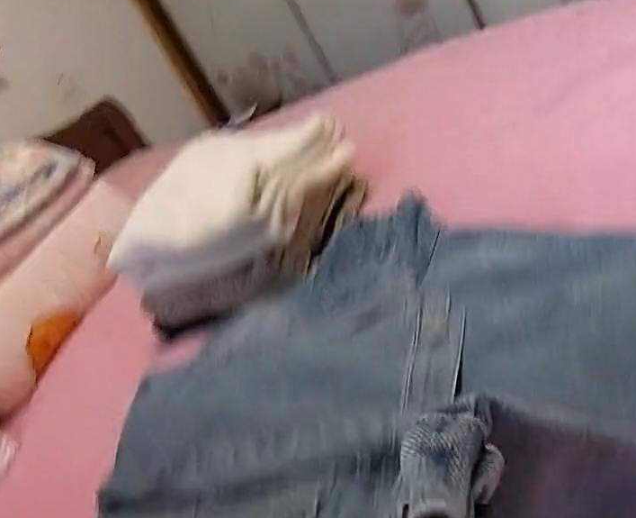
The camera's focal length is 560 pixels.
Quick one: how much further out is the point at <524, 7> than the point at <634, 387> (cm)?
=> 163.8 centimetres
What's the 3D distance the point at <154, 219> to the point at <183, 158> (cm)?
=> 18.0 centimetres
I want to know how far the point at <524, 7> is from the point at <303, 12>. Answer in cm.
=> 91.6 centimetres
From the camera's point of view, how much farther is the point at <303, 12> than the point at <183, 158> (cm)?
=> 140.0 centimetres
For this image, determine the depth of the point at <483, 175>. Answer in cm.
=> 64.4 centimetres
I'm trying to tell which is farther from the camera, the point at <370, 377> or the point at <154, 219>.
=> the point at <154, 219>
